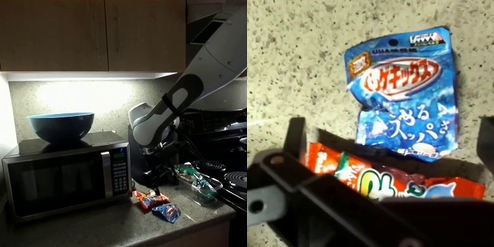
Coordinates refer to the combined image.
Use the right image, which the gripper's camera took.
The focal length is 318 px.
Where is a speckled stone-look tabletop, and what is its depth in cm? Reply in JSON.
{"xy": [289, 50], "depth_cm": 27.6}
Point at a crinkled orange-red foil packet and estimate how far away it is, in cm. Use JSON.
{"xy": [376, 181], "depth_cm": 25.2}
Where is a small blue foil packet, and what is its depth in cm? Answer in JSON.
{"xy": [410, 102], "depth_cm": 23.3}
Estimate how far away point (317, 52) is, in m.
0.271
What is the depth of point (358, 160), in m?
0.261
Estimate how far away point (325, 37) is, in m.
0.267
